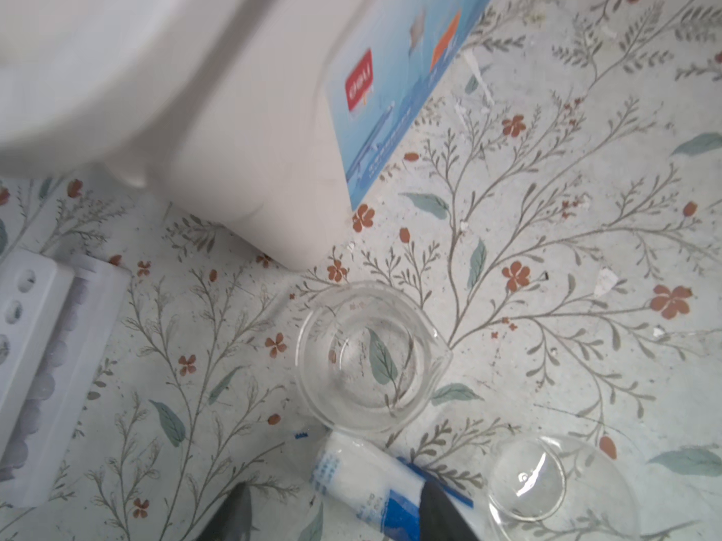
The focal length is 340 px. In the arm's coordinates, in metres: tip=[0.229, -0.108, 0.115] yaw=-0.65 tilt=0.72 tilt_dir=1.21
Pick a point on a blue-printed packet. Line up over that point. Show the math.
Blue-printed packet: pixel (342, 471)
Where the gripper would land: (370, 450)
Offset right in the image: about -0.013 m
Offset up in the image: about -0.009 m
Image right, in the arm's axes = (cos(yaw), sin(yaw)) = (cos(-0.65), sin(-0.65)) = (0.796, -0.605)
Image up, in the arm's axes = (-sin(yaw), cos(yaw)) = (0.605, 0.796)
Move = offset right * image right + offset up * image up = -0.013 * (0.796, -0.605) + (-0.009) * (0.605, 0.796) = (-0.016, 0.001) m
Target = tip + move = (0.229, -0.108) + (-0.016, 0.001) = (0.213, -0.107) m
Distance to move = sqrt((-0.016)^2 + 0.001^2) = 0.016 m
Lined up before moving (within 0.02 m)? 0.016 < 0.02, so yes
